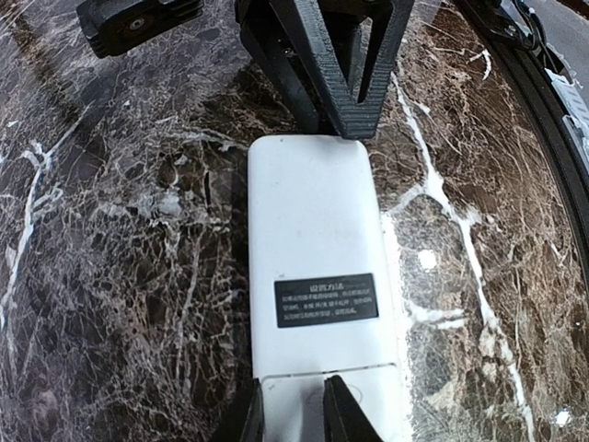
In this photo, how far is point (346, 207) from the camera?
123mm

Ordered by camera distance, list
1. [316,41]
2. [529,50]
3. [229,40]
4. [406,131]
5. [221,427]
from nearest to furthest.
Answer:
[221,427]
[316,41]
[406,131]
[229,40]
[529,50]

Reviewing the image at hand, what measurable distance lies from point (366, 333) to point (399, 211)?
0.218 ft

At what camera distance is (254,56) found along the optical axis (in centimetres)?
14.9

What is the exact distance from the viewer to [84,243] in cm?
12.8

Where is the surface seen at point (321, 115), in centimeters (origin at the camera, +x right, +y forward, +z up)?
(1.7, 15.1, 5.3)

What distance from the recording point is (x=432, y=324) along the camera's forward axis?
0.125 metres

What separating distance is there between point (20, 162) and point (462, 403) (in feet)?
0.888

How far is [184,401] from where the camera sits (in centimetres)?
10.6

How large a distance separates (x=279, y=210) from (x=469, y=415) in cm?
12.7

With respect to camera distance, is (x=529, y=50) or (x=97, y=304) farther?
(x=529, y=50)

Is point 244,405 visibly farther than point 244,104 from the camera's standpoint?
No

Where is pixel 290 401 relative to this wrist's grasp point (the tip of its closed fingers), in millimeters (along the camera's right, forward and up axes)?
(-1, 1, -5)

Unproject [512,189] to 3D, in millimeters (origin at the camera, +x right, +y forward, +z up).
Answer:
(137, 158, 20)

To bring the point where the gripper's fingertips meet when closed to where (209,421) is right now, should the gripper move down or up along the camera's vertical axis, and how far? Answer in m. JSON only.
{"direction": "down", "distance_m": 0.024}

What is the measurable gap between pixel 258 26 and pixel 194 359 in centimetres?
15.7

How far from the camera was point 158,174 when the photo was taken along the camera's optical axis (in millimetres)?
144

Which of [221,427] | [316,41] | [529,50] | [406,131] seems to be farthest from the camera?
[529,50]

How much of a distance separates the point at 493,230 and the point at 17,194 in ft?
0.877

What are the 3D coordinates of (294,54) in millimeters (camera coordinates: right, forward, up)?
(4, 161, 94)

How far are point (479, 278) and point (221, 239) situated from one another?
12.5 centimetres

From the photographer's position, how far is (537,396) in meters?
0.111

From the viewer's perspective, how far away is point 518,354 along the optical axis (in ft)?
0.395

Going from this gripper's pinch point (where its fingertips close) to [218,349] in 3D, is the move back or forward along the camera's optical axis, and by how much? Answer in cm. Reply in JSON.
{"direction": "forward", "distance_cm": 2.4}

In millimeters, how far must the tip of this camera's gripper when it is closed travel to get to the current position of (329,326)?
25

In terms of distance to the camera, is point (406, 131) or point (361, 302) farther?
point (406, 131)

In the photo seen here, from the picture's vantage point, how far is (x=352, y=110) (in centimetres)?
11.7
